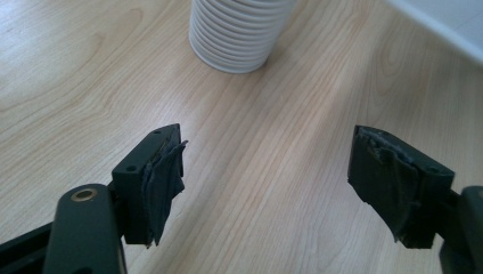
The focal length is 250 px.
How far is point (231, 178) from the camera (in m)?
0.168
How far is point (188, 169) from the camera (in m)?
0.163
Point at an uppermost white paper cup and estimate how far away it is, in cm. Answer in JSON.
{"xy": [235, 26], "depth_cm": 16.5}
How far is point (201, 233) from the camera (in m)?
0.149
